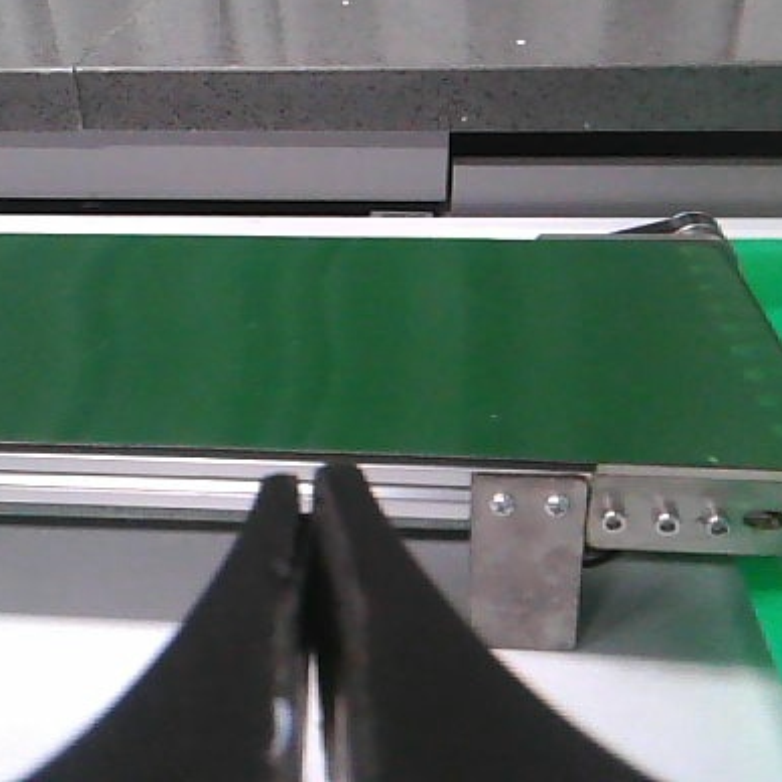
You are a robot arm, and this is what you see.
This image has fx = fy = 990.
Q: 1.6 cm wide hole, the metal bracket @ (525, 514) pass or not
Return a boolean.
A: false
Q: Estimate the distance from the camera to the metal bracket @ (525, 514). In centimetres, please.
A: around 29.3 cm
